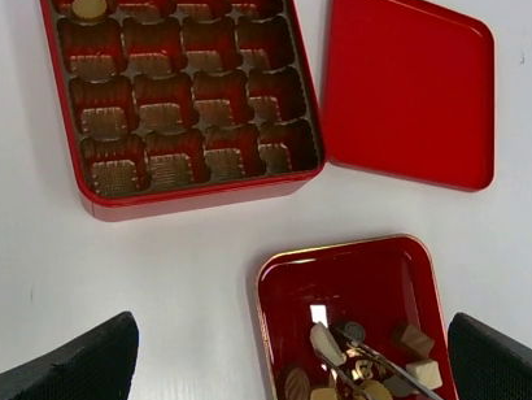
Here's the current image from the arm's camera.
[request] Which of the gripper's sides, left or right, faces the red lid from the wrist camera's view?
[reply] right
[request] Which way should a virtual pan shift the view, right or left, so that the red lid drifts toward the edge?
[reply] left
